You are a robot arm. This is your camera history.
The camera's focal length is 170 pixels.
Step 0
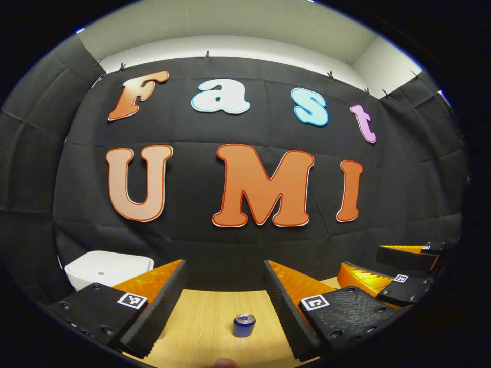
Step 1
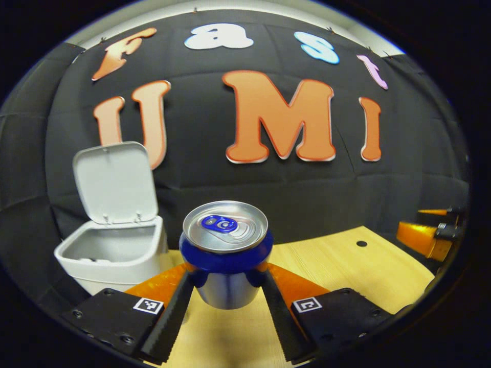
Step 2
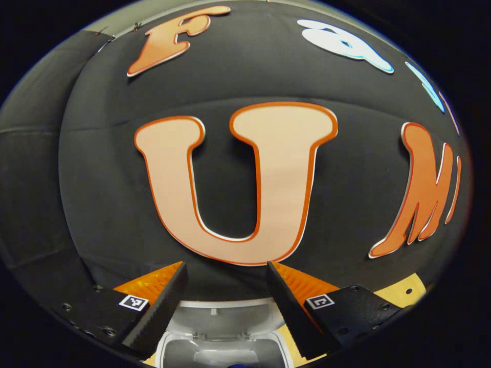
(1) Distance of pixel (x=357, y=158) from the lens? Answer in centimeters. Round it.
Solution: 22
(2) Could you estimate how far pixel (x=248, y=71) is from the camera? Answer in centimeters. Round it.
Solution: 23
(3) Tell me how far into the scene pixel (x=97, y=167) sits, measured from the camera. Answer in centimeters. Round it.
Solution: 28
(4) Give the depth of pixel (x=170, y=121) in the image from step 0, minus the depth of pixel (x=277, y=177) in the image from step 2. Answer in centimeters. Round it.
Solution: 37
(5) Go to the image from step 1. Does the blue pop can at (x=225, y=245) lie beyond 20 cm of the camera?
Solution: nope
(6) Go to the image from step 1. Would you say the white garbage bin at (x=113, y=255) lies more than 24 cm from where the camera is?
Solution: yep
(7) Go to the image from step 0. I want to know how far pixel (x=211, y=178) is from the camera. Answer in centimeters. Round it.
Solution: 56
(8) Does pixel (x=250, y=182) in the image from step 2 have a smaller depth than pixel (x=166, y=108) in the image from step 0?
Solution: yep
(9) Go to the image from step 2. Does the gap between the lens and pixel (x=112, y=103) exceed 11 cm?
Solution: yep
